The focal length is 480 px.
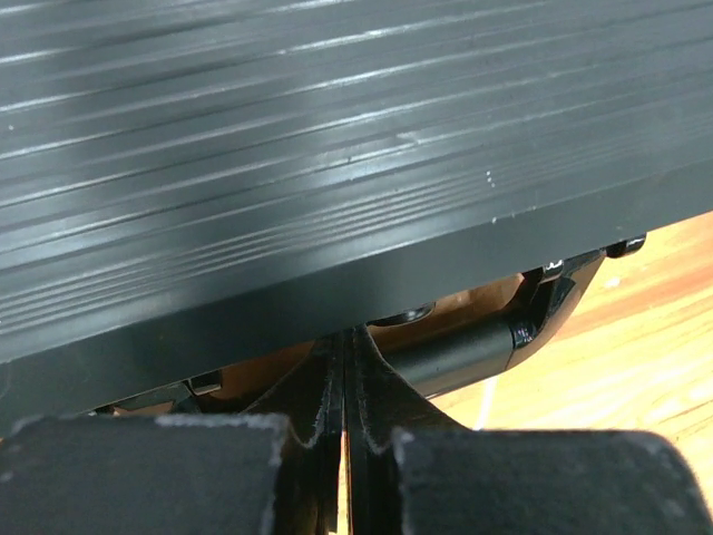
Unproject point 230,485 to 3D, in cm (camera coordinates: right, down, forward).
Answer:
(-0.8, 1.4, 3.1)

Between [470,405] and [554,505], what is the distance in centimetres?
15.8

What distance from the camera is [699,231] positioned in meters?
0.199

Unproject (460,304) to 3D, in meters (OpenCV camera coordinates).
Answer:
(0.037, 0.013, 0.170)

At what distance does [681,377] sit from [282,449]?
0.228m

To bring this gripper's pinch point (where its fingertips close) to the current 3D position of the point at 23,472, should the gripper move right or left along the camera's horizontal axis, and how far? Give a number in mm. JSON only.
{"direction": "left", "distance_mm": 19}

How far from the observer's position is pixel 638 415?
0.203m

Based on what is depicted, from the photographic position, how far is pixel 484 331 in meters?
0.158

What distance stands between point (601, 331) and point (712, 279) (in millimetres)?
58

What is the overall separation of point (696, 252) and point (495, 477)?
0.215m

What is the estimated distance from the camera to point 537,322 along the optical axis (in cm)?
15.6

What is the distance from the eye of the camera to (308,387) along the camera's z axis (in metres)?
0.090

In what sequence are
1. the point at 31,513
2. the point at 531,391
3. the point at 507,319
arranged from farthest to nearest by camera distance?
the point at 531,391 > the point at 507,319 > the point at 31,513

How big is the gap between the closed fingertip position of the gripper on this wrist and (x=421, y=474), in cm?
11.7

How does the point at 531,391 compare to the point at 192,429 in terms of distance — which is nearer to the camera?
the point at 192,429

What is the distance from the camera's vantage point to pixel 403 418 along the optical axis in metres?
0.076

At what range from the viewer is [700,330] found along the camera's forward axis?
0.206 meters

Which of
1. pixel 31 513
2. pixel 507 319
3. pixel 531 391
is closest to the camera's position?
pixel 31 513

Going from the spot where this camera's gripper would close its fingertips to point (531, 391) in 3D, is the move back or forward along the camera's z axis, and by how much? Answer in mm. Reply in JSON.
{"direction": "forward", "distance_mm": 39}

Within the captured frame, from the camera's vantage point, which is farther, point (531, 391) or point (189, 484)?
point (531, 391)

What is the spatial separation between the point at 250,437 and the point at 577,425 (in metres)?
0.197

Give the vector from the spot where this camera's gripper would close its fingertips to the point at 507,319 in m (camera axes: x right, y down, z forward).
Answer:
(0.053, -0.002, 0.010)

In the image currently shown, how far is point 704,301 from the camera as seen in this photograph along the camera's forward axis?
0.670 ft

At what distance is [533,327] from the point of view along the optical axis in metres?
0.157

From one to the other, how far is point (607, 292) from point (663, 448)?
6.91 inches

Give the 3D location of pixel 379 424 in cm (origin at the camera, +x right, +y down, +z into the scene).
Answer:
(0.3, 2.4, 7.3)
